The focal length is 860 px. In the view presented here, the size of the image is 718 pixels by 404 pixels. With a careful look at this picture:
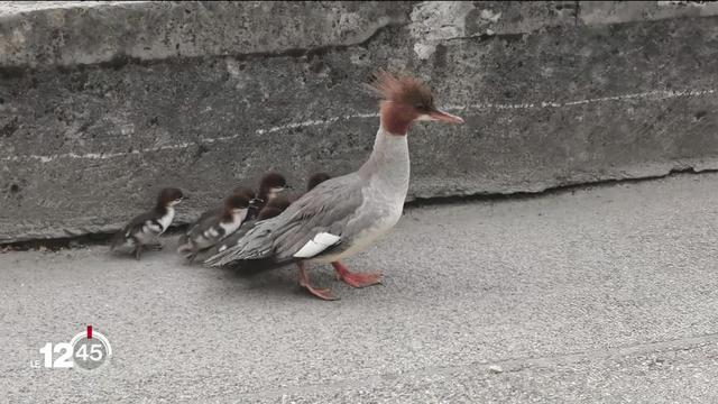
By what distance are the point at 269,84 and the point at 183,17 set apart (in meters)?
0.52

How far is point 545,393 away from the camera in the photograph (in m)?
2.96

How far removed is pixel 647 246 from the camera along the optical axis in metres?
4.09

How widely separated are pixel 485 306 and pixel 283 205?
1069 millimetres

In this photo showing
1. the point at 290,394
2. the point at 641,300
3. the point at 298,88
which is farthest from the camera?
the point at 298,88

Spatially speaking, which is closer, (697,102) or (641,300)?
(641,300)

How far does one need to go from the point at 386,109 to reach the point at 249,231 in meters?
0.80

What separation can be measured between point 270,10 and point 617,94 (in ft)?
6.24

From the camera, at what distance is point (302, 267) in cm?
367

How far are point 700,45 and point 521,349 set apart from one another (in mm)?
2299

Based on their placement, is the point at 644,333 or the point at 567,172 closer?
the point at 644,333

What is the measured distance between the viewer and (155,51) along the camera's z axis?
3.98 metres

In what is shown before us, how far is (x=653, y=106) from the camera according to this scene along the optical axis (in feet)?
15.2

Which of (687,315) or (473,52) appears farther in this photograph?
(473,52)

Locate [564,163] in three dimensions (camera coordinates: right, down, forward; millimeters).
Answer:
(1123, -211, 4668)

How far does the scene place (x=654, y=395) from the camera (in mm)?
2957

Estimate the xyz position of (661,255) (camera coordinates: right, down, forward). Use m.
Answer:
(1.41, 0.25, 3.99)

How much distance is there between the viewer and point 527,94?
448cm

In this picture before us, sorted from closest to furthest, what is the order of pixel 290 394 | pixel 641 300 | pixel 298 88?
1. pixel 290 394
2. pixel 641 300
3. pixel 298 88

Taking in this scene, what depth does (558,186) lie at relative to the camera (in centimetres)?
473

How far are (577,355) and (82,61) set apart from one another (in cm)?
252

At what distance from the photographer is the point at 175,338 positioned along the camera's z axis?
334 centimetres

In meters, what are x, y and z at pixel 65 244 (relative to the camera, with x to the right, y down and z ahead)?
(-1.44, 0.21, 4.19)
